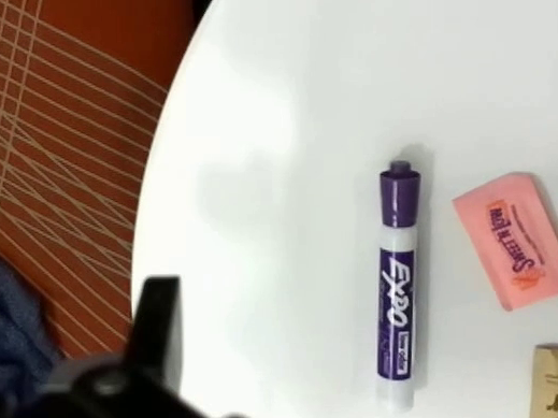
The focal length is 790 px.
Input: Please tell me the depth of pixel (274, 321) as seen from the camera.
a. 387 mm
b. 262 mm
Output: a
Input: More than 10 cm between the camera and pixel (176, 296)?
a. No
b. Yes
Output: b
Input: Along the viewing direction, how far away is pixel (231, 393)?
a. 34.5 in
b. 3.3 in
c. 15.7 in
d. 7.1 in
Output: c
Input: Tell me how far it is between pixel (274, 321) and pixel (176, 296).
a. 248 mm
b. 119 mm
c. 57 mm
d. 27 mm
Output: a
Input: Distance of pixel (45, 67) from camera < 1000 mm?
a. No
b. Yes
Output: b
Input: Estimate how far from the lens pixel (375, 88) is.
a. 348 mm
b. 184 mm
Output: a
